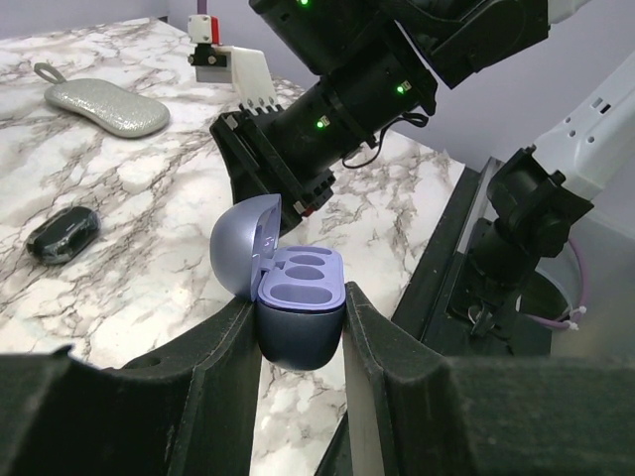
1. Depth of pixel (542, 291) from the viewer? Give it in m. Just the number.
0.479
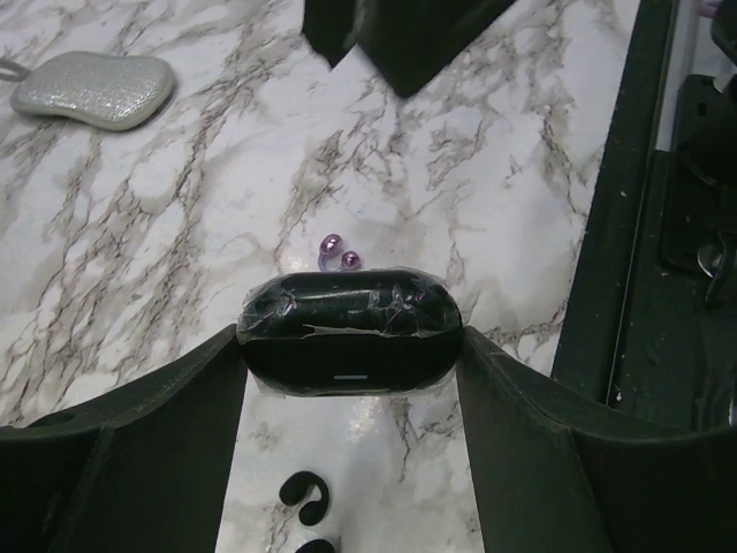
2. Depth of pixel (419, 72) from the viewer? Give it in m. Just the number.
0.078
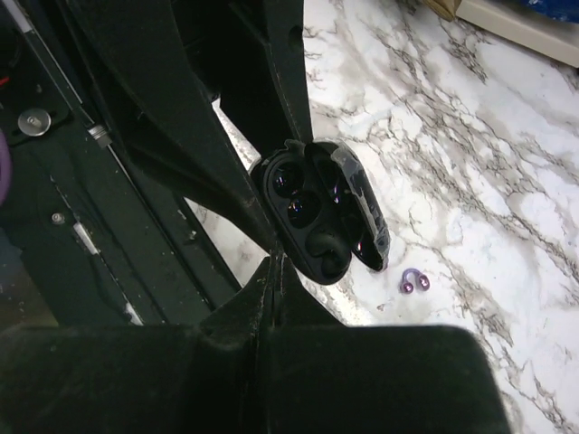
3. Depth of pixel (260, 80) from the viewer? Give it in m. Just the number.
0.132
